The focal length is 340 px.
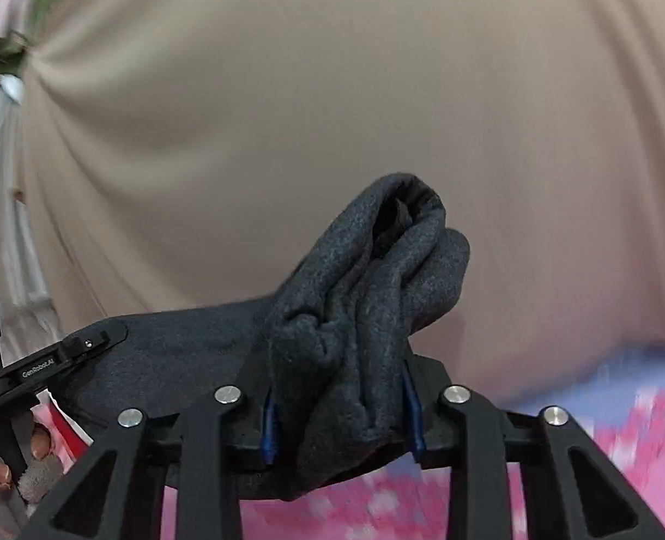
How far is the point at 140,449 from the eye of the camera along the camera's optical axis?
0.059 meters

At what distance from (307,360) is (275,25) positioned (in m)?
0.305

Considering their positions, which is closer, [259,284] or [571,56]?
[571,56]

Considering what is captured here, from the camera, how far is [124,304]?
57.8 centimetres

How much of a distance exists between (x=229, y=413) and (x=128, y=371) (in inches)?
4.84

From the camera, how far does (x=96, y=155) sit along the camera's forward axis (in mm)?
423

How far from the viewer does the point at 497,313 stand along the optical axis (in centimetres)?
28.4

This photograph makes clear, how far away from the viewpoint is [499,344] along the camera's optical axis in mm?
300

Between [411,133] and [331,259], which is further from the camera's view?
[411,133]

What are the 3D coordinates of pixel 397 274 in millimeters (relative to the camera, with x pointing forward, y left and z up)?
(100, -20, -2)

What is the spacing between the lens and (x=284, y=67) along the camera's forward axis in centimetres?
26.5

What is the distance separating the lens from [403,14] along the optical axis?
213 mm

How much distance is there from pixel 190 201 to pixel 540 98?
37.6 cm

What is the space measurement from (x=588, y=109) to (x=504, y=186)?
0.108 metres

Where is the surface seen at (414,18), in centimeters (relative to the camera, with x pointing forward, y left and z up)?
(21.2, -6.8, 20.7)

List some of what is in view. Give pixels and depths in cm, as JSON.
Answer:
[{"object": "pants", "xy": [378, 281], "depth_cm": 9.8}]

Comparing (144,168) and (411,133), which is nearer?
(411,133)

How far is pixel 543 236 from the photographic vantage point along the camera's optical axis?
0.241m
